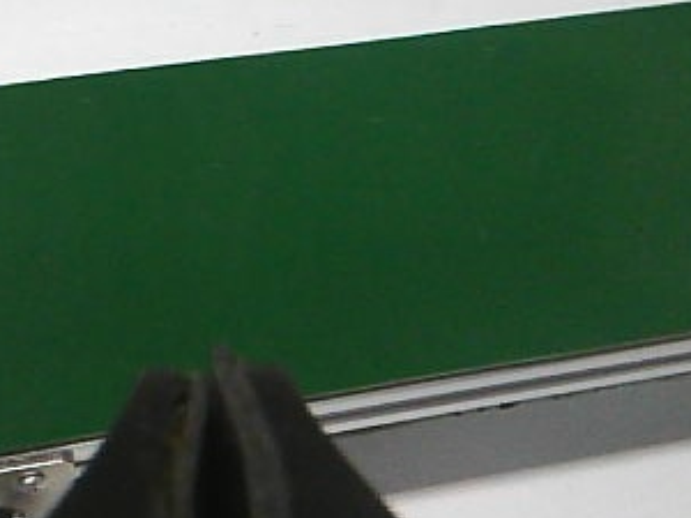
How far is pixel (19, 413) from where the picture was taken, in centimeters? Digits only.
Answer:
32.5
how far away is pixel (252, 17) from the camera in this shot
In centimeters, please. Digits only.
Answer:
54.9
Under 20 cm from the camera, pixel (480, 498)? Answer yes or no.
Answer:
no
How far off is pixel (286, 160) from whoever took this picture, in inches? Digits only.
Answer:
15.8
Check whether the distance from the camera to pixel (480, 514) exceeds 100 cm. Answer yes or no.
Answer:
no
